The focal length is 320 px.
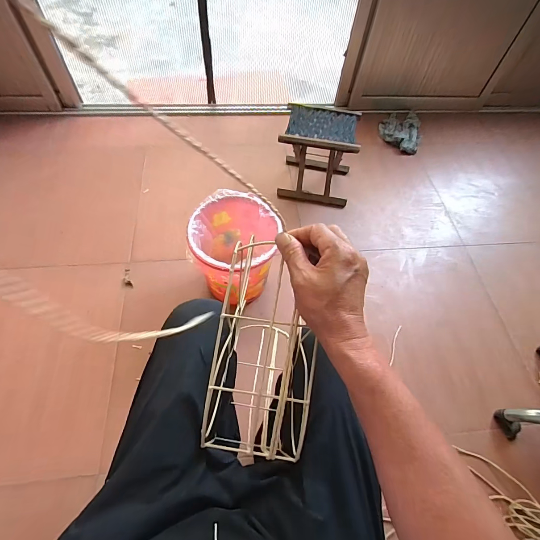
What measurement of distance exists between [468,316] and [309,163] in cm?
76.9

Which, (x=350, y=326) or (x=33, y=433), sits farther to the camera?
(x=33, y=433)

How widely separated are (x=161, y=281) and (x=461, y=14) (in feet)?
4.842

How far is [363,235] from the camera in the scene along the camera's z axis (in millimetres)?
1174

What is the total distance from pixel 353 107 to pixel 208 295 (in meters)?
1.150

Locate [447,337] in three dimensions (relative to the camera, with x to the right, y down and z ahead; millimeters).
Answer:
(553, 210, 1006)

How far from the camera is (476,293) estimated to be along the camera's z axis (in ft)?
3.512

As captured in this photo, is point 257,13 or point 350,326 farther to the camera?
point 257,13

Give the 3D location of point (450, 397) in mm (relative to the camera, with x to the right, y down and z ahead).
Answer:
(505, 356, 902)

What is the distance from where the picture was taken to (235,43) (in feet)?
6.904

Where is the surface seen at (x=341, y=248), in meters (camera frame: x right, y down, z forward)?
(0.074, -0.022, 0.332)

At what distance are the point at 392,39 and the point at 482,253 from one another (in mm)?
908

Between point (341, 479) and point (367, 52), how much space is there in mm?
1514

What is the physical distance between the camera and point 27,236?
0.999m

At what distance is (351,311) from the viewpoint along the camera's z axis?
0.330 meters

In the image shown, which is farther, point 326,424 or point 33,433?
point 33,433

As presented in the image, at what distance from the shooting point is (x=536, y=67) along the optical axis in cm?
135.7

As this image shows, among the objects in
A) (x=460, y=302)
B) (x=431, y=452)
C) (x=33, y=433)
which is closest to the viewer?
(x=431, y=452)

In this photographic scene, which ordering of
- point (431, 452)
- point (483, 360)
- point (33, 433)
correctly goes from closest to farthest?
point (431, 452) → point (33, 433) → point (483, 360)

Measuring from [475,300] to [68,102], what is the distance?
70.81 inches

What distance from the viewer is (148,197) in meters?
1.202

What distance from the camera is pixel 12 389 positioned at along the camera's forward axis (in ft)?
2.773

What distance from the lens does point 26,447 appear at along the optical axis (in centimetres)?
76.4
